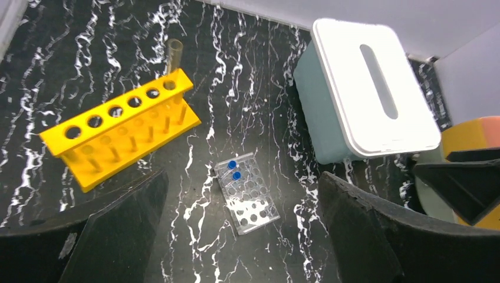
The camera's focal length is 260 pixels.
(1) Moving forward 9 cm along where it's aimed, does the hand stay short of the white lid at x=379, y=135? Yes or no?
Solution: Yes
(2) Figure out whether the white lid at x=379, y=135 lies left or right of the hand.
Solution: Right, that's it.
